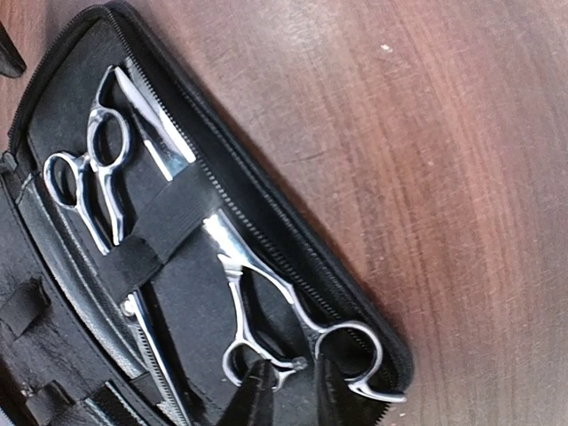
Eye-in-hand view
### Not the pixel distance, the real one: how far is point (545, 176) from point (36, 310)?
Approximately 23.9 cm

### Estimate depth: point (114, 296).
Approximately 11.1 cm

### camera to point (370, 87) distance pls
Approximately 9.3 cm

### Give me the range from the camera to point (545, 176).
Approximately 8.5 cm

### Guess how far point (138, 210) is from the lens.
Approximately 10.7 cm

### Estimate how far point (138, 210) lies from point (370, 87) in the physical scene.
Approximately 9.7 cm

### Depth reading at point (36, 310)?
Approximately 11.2 cm

